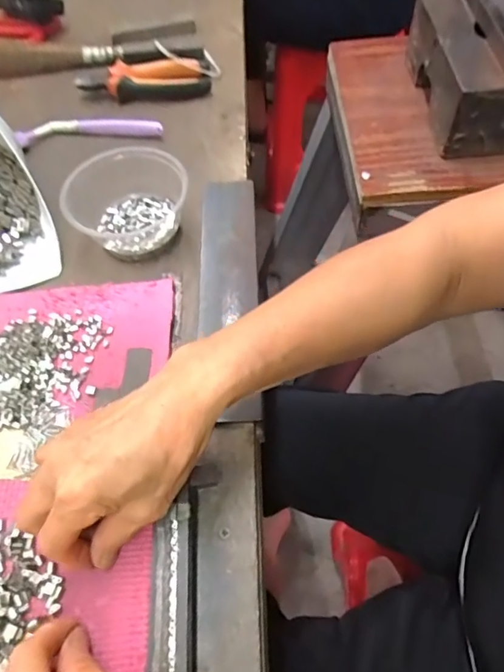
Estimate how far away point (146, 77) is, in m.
0.556
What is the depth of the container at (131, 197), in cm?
44.3
